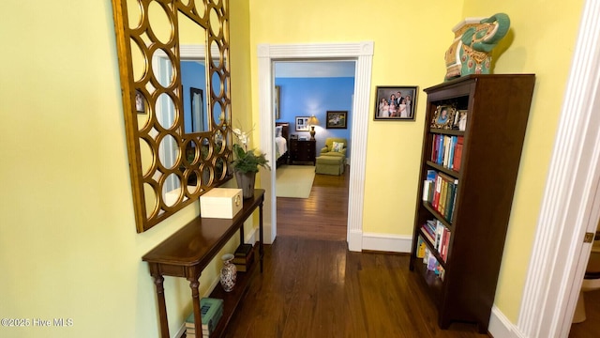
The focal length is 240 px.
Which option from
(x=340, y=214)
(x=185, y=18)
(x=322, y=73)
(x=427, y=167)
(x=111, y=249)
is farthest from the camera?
(x=322, y=73)

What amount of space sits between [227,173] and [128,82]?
3.69 ft

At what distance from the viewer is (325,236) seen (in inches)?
120

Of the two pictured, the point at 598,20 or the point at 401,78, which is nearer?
the point at 598,20

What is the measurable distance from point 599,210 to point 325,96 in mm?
6732

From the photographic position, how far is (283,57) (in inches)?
97.3

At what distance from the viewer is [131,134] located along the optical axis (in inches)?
40.9

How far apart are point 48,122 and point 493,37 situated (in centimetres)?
214

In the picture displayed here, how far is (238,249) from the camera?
7.23ft

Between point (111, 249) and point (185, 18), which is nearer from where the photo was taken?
point (111, 249)

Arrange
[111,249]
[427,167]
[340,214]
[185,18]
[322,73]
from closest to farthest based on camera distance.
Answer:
[111,249], [185,18], [427,167], [340,214], [322,73]

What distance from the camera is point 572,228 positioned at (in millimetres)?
1227

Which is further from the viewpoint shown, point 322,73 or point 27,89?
point 322,73

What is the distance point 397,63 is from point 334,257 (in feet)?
6.72

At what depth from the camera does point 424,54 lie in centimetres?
231

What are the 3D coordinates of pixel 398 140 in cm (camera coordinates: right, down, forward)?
(101, -29, 250)

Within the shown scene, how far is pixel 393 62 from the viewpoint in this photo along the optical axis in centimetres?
237

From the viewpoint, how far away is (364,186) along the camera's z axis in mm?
2619

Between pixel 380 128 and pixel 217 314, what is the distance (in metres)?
2.12

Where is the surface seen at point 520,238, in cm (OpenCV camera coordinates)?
(132, 41, 147)

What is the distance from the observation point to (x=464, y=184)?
1.51m

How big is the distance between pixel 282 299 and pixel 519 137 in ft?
6.46

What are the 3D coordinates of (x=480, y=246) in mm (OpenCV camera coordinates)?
(1169, 501, 1585)
